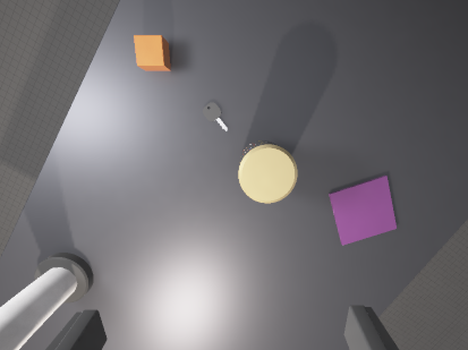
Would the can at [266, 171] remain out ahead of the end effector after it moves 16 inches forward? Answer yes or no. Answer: no
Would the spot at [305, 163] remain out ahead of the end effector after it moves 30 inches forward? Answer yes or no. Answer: no
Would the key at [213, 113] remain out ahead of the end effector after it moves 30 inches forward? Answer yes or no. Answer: no
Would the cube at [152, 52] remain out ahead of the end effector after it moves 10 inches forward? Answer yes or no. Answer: yes
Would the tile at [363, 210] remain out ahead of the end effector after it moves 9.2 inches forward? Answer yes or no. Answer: yes
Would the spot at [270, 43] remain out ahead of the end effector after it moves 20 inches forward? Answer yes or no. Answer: no
